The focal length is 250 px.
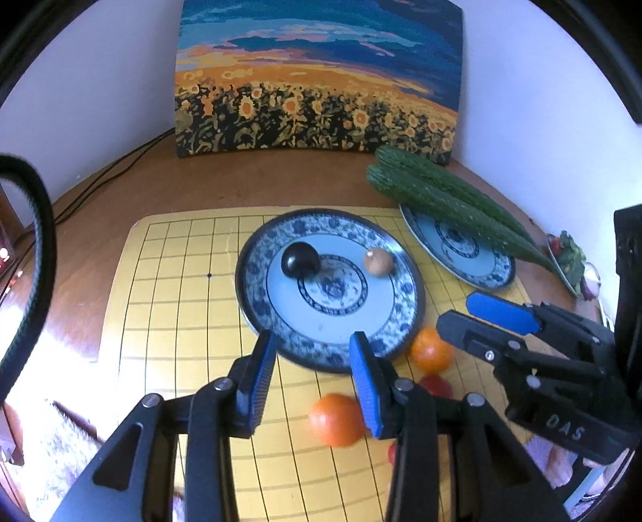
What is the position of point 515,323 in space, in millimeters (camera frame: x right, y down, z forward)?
(134, 33, 118)

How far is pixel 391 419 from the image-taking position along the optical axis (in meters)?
0.064

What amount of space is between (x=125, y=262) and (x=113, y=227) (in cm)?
6.7

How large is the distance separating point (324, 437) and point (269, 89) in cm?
37.8

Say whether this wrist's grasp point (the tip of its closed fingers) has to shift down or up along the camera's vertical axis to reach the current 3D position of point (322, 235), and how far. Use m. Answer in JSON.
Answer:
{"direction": "up", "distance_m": 0.069}

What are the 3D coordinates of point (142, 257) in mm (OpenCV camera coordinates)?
(-150, -15, 181)

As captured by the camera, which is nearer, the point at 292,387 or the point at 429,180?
the point at 292,387

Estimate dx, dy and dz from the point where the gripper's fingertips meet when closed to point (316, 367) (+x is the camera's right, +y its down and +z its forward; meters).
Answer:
(0.003, 0.022, 0.012)

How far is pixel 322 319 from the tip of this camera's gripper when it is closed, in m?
0.043

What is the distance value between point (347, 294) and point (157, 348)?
5.81 inches

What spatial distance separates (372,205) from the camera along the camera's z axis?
0.272 meters

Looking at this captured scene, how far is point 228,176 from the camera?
270 mm

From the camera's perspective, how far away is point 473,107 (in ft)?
1.135

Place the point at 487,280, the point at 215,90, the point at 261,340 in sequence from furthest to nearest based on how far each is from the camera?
the point at 215,90 > the point at 487,280 > the point at 261,340

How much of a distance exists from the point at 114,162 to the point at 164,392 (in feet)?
1.126

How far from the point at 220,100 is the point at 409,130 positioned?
1.006 ft

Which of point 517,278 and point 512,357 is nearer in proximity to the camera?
point 512,357

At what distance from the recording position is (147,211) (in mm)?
219

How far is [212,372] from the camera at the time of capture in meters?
0.141

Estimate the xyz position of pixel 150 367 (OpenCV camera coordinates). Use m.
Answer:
(-0.110, 0.063, 0.133)

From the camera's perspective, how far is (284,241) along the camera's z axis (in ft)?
0.664

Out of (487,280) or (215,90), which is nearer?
(487,280)

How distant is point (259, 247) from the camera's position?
0.190 meters

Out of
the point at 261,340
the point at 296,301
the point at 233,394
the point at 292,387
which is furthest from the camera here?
the point at 296,301

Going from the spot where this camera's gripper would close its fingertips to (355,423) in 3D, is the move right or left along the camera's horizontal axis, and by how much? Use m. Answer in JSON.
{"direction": "right", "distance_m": 0.024}

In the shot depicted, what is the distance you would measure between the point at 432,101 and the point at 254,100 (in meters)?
0.305

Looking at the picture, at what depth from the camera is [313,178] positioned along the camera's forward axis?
288mm
